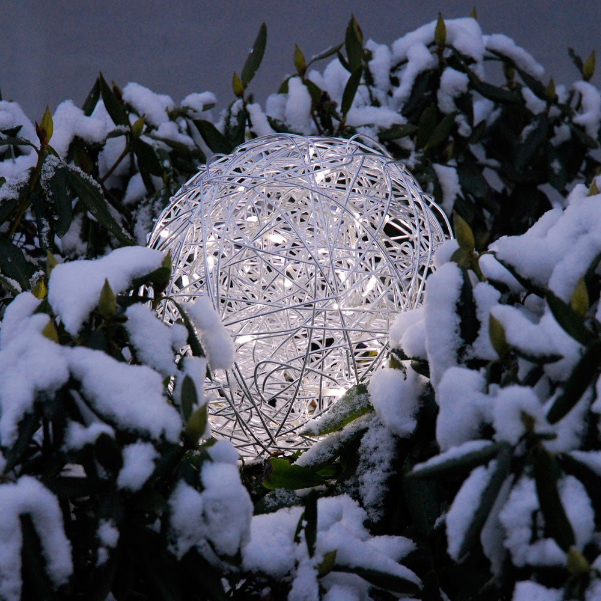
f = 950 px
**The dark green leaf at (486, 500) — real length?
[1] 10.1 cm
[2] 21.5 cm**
[1] 10.1 cm

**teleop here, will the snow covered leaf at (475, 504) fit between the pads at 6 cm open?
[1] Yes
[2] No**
[1] Yes

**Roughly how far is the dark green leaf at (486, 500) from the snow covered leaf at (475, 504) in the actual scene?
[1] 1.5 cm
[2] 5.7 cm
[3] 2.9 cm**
[1] 1.5 cm

